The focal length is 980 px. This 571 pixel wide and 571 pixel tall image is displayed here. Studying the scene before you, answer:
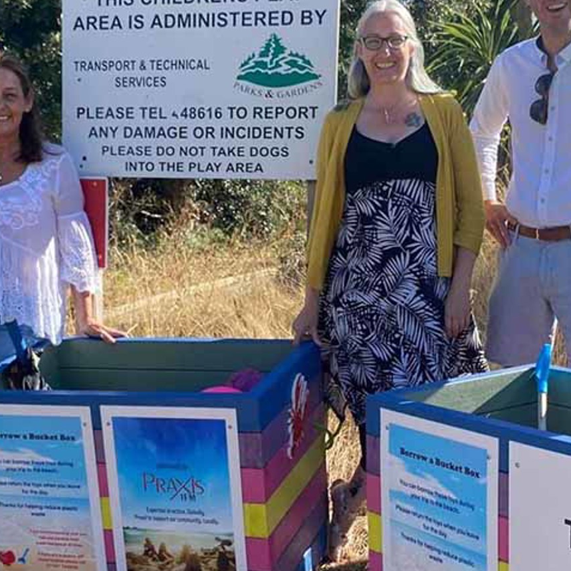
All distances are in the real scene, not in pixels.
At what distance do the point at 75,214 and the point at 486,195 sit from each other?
148cm

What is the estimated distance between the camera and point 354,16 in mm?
11455

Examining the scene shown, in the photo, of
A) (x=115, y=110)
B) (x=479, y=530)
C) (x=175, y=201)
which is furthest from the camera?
(x=175, y=201)

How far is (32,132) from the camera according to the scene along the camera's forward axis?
353 centimetres

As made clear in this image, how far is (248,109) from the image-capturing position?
393cm

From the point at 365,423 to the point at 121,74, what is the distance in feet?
6.32

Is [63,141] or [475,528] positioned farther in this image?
[63,141]

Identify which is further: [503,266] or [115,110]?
[115,110]

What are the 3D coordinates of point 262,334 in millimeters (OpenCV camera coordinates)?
(-140, 302, 6097)

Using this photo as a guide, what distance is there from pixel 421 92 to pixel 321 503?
1.49m

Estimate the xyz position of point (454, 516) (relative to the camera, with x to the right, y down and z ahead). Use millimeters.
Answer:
(433, 593, 2487)

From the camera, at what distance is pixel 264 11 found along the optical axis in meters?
3.87

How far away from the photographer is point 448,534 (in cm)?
252

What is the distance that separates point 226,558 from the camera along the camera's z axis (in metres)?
3.00

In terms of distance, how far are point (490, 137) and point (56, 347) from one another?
1.79 metres

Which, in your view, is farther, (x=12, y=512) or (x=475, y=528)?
(x=12, y=512)

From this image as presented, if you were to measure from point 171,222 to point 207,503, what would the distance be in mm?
7419

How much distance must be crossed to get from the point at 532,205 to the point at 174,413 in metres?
1.37

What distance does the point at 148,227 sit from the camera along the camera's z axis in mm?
10606

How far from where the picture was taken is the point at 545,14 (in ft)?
10.6

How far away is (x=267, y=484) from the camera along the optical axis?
2.94m

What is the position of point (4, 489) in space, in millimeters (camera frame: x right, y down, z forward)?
(-908, 659, 3157)

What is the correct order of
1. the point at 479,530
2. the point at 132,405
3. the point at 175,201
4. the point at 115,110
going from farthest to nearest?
1. the point at 175,201
2. the point at 115,110
3. the point at 132,405
4. the point at 479,530
